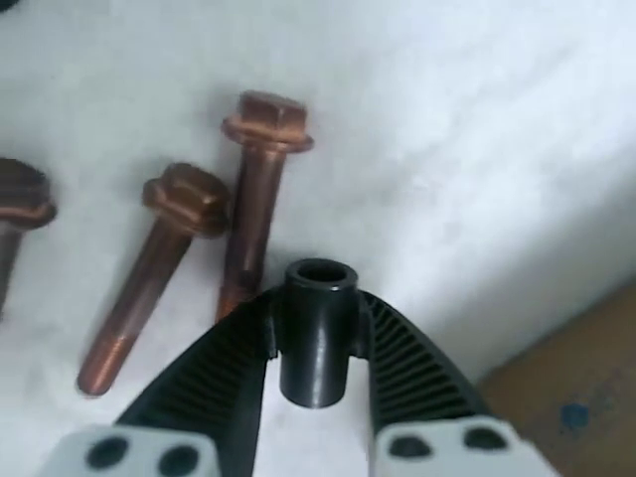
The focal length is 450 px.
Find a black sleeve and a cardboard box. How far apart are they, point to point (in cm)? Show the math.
Black sleeve: pixel (318, 343), depth ≈ 11.3 cm
Cardboard box: pixel (576, 397), depth ≈ 11.3 cm
Offset in the image plane ≈ 6.6 cm
Depth offset = 11.3 − 11.3 = 0.0 cm
Distance = √(offset in the image plane² + depth offset²) = √(6.6² + 0.0²) = 6.6 cm
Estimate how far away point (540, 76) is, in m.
0.108
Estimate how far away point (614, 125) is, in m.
0.113
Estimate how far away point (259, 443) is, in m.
0.145
